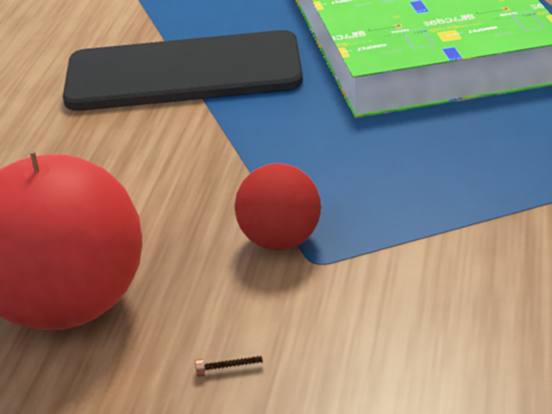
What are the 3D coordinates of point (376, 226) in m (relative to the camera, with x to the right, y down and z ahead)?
(0.051, 0.010, 0.636)

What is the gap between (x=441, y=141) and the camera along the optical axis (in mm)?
700

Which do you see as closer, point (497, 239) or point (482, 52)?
point (497, 239)

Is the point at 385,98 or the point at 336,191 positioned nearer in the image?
the point at 336,191

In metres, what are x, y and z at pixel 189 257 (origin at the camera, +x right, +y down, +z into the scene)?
(-0.043, 0.025, 0.627)

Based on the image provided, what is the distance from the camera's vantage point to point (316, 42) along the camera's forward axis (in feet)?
2.66

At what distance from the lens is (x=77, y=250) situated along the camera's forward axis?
54.3cm

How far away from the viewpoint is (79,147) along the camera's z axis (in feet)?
2.38

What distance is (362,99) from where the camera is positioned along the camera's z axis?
28.54 inches

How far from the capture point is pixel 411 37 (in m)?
0.75

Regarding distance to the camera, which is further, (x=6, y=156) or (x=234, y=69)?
(x=234, y=69)

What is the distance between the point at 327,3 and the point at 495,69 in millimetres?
126

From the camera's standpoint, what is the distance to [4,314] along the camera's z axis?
561mm

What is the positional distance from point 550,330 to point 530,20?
0.26 metres

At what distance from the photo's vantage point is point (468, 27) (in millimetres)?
753

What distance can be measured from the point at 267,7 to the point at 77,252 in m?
0.36

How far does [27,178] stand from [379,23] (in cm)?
29.1
